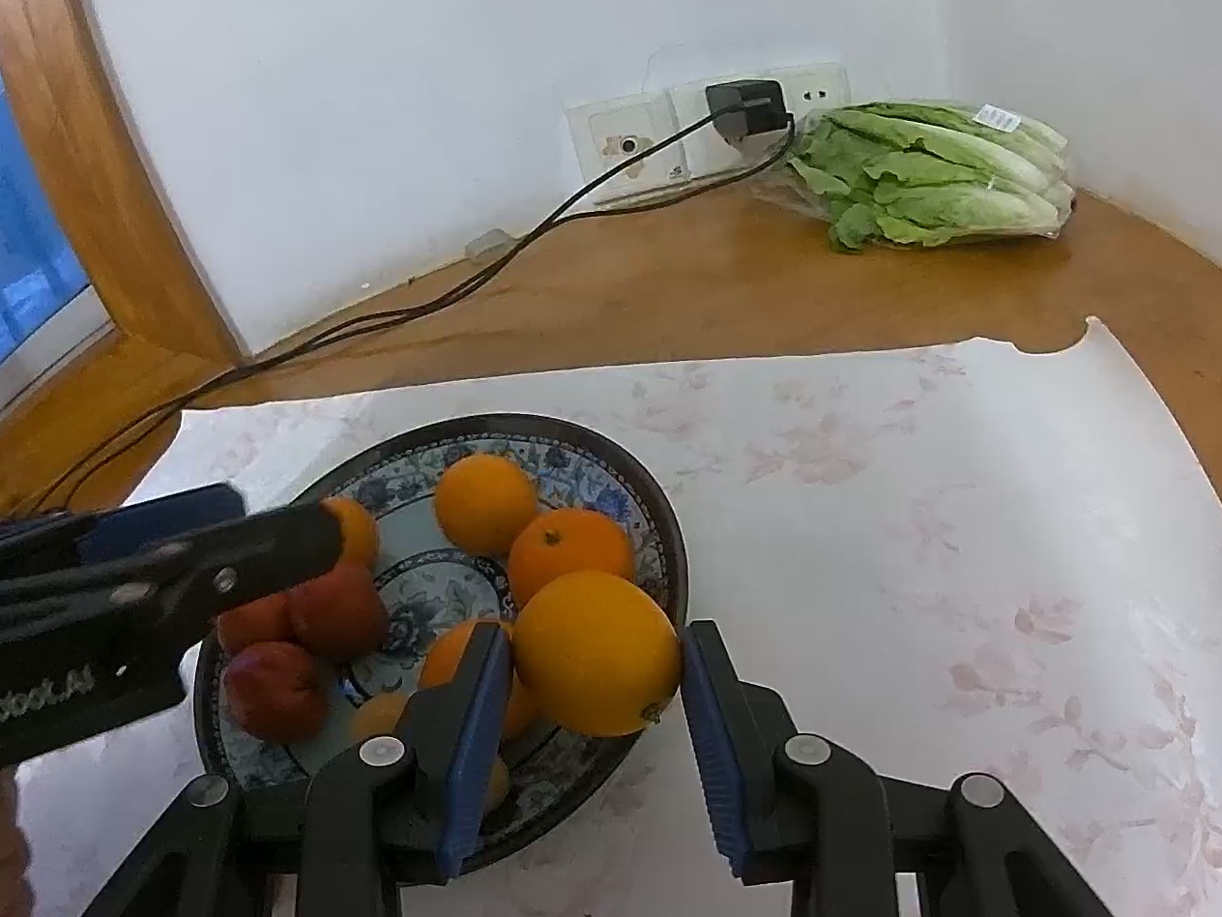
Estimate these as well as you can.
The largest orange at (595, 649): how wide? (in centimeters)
around 3.5cm
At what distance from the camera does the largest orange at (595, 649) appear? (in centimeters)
around 10.9cm
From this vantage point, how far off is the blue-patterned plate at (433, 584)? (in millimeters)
around 198mm
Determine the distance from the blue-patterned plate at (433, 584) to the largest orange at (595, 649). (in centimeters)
around 10.5cm
